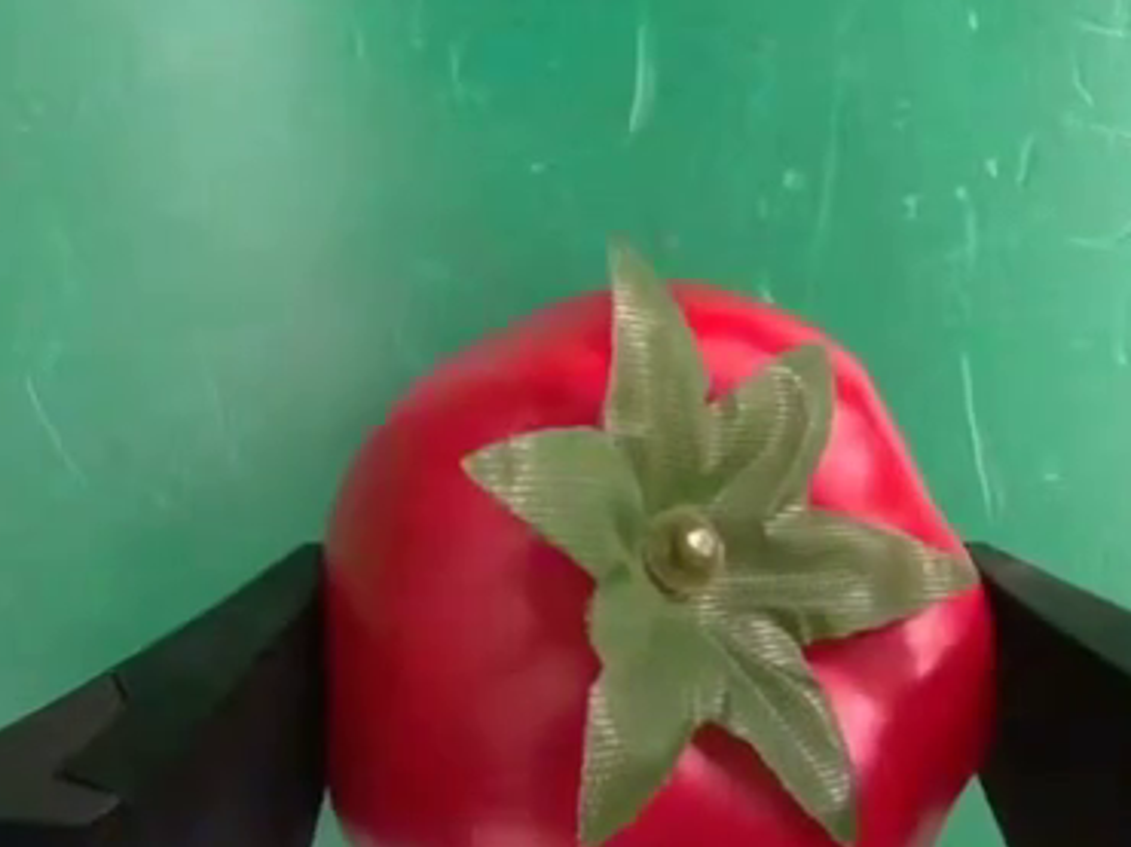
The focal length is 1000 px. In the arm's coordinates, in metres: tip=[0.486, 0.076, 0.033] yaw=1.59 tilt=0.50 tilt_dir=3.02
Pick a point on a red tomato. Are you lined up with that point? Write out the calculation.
Red tomato: at (658, 637)
Going straight down, the gripper lands at: (674, 600)
Gap right in the image ≈ -0.007 m
Gap up in the image ≈ -0.002 m
Image right, in the arm's axes = (cos(yaw), sin(yaw)) = (cos(1.59), sin(1.59)) = (-0.019, 1.000)
Image up, in the arm's axes = (-sin(yaw), cos(yaw)) = (-1.000, -0.019)
Move = gap right × image right + gap up × image up = -0.007 × (-0.019, 1.000) + (-0.002) × (-1.000, -0.019) = (0.002, -0.007) m
Target = tip + move = (0.486, 0.076) + (0.002, -0.007) = (0.488, 0.069) m
Distance to move = √(0.002² + (-0.007)²) = 0.007 m
Lined up (within 0.02 m)? 0.007 < 0.02, so yes
